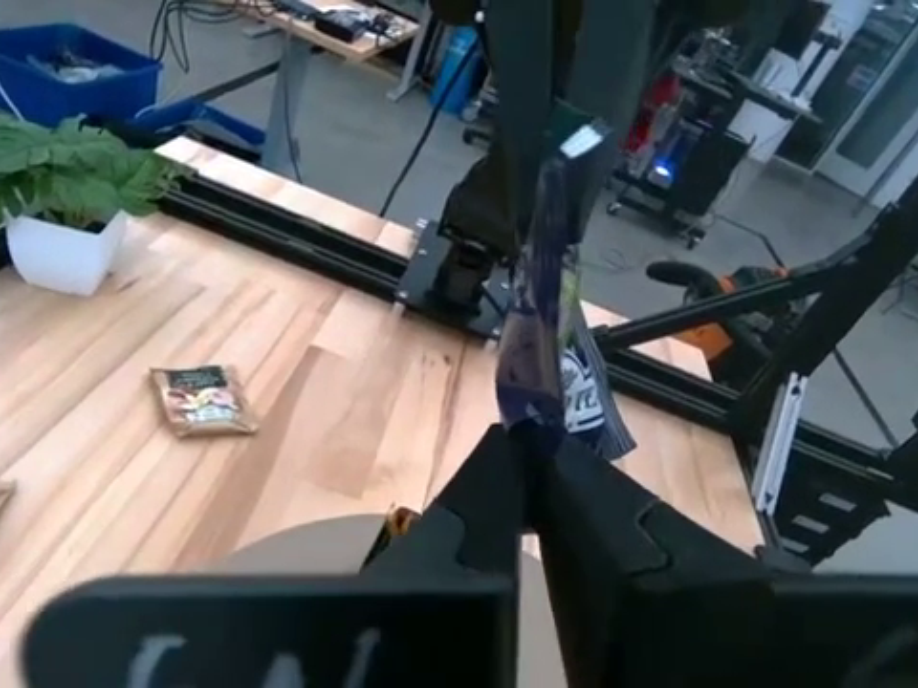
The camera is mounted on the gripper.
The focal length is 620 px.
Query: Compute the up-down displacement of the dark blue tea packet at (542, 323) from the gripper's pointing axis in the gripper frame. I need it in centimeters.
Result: You need 2.6 cm up.
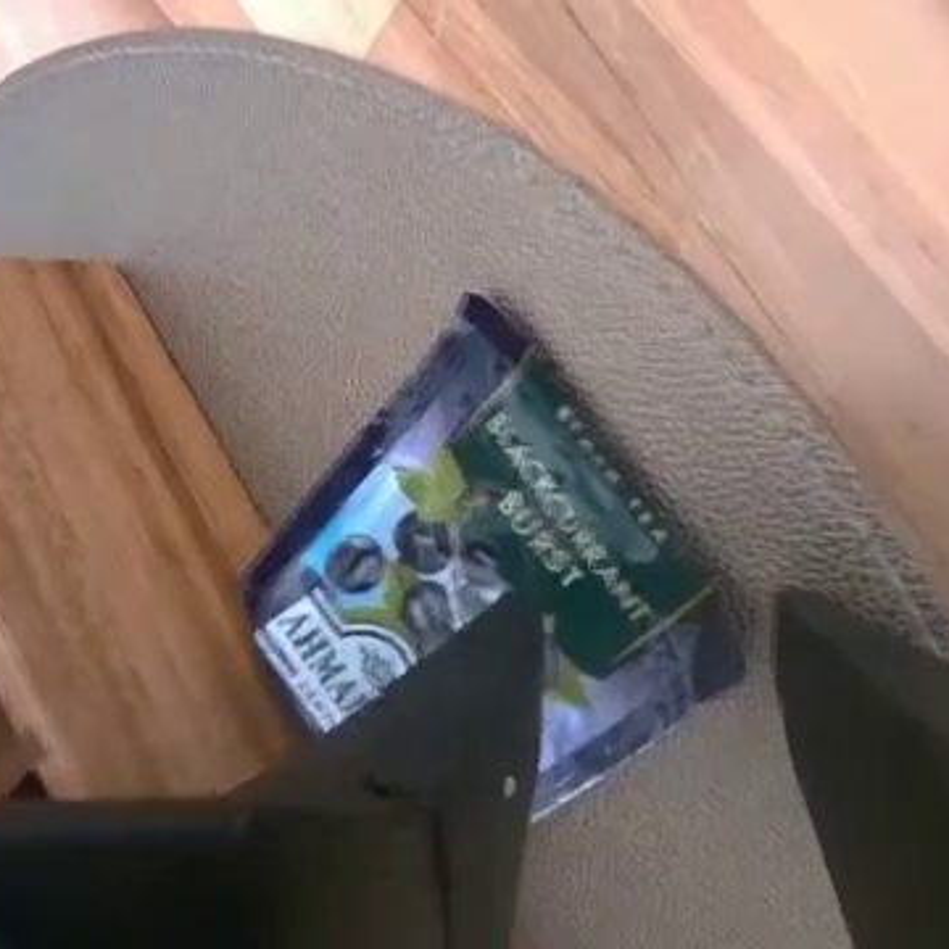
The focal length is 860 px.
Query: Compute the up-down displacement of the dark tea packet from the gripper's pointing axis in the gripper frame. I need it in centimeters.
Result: You need 1.1 cm up.
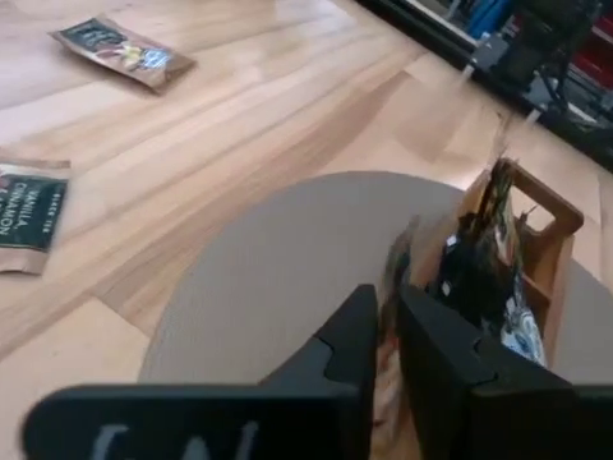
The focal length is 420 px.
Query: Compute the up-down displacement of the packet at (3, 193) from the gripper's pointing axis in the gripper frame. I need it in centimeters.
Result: You need 0.9 cm up.
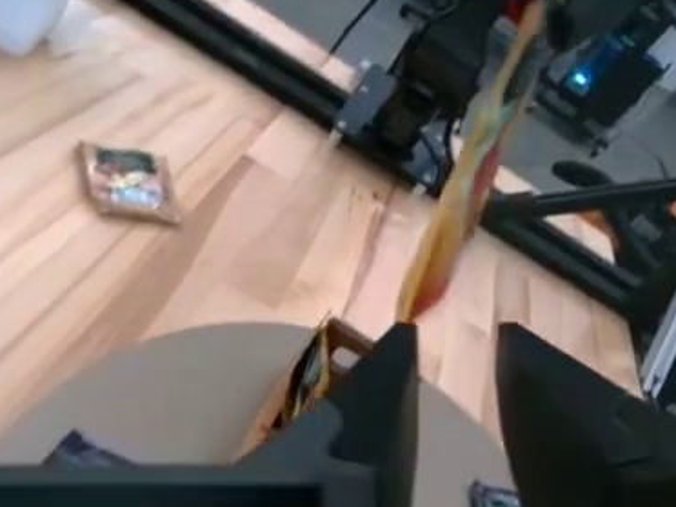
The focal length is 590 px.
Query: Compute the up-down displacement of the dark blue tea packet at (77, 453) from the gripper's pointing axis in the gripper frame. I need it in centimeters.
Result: You need 13.8 cm down.
